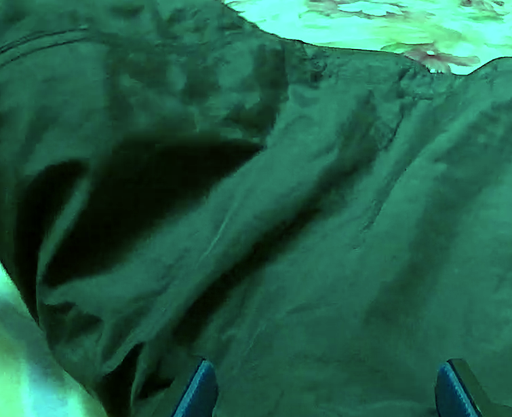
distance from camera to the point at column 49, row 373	7.6 inches.
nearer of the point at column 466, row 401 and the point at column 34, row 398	The point at column 466, row 401.
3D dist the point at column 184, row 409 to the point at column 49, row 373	5.6 inches.
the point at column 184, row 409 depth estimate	3.5 inches.
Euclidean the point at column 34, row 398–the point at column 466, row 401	7.8 inches.
